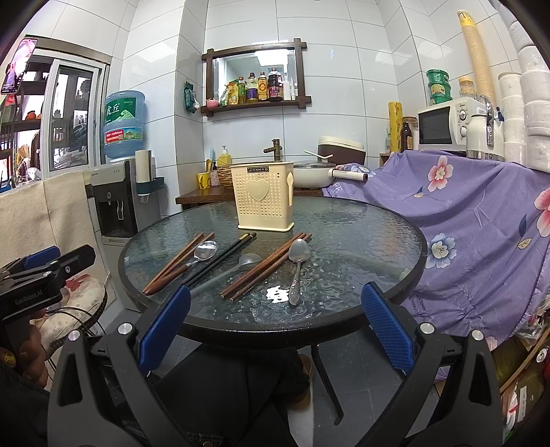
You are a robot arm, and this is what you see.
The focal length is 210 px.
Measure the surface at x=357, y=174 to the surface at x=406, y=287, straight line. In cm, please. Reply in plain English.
Somewhere around 77.0 cm.

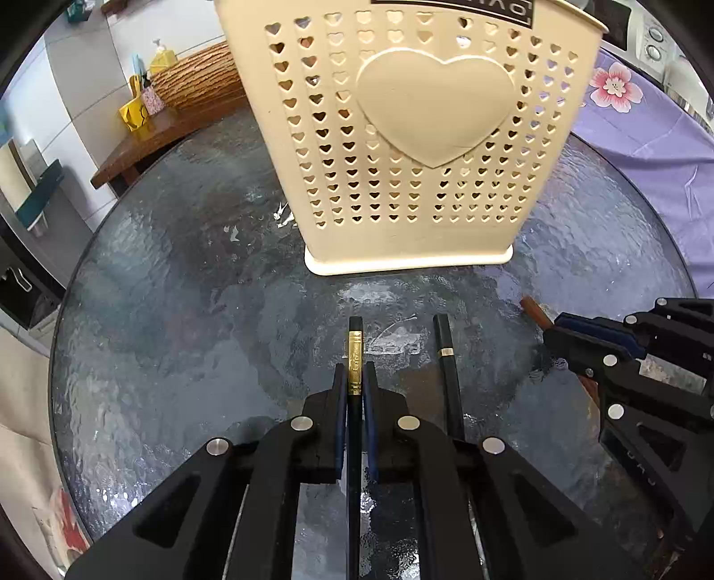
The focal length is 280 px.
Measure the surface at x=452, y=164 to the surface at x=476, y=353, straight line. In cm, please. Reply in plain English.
Somewhere around 9.4 cm.

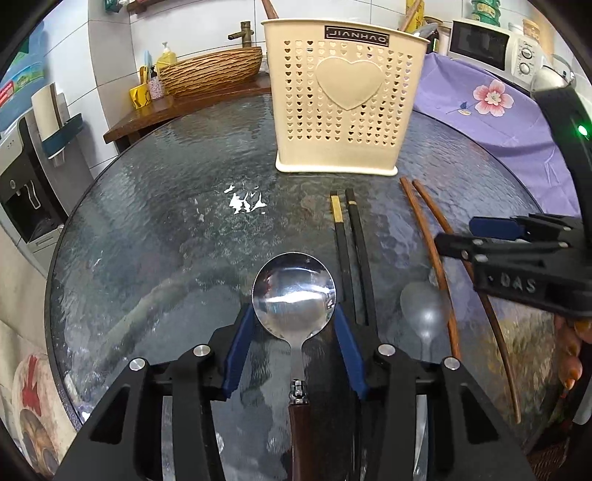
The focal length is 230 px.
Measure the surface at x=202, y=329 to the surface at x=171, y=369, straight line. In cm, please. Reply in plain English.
Somewhere around 5.9 cm.

